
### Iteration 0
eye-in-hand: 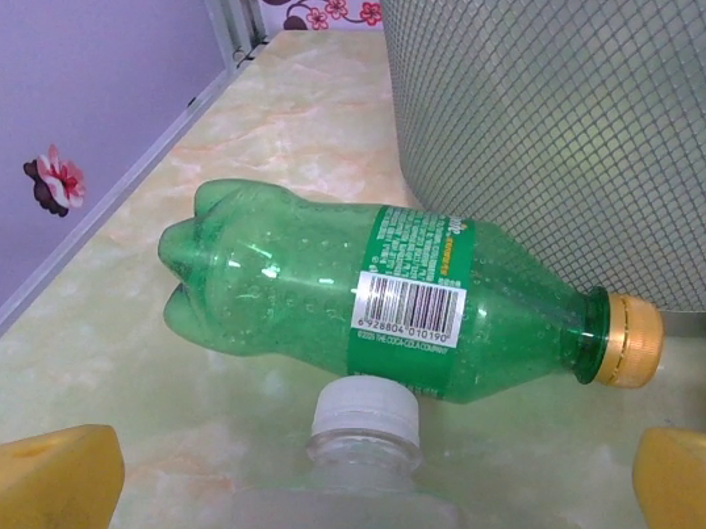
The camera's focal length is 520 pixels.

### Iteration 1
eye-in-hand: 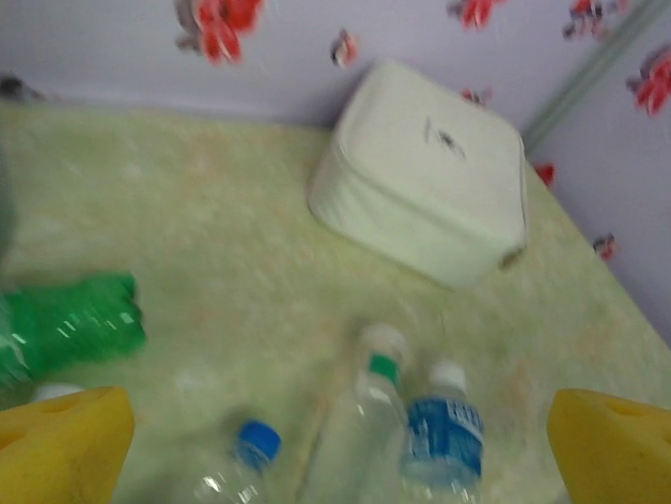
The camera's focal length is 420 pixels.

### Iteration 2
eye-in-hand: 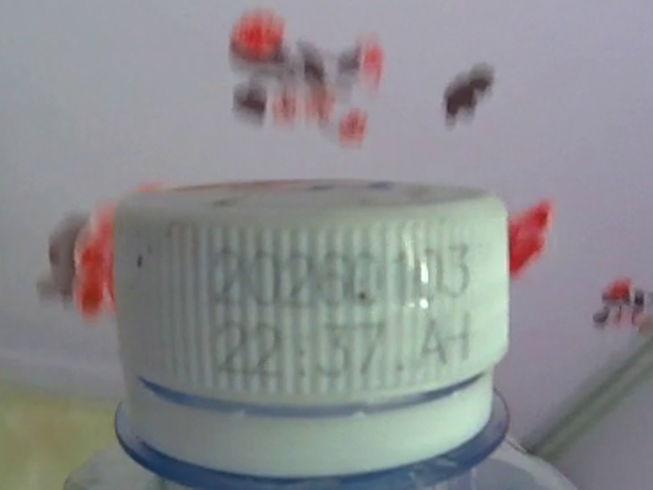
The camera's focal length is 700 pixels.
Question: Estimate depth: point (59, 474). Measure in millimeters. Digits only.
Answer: 459

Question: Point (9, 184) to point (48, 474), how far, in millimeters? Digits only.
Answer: 194

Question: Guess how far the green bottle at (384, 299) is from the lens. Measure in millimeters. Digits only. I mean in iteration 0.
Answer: 149

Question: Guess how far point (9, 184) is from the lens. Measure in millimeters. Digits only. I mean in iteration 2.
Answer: 441

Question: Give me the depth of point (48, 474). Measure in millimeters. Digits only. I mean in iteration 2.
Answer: 454

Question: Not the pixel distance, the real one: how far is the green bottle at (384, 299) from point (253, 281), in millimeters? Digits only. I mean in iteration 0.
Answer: 42

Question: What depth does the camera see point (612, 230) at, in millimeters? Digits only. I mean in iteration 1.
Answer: 693

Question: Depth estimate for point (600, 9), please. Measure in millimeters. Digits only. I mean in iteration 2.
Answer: 506

